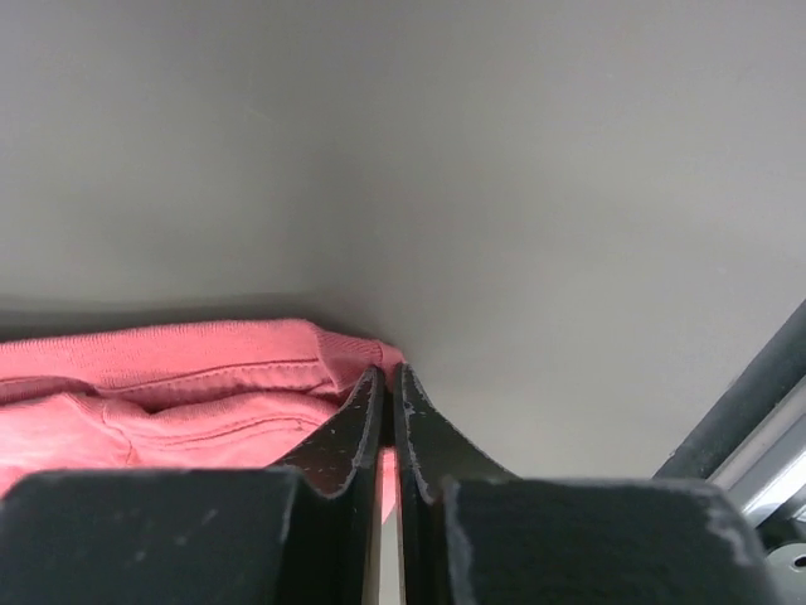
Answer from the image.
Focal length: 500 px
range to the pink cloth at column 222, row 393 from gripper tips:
51 mm
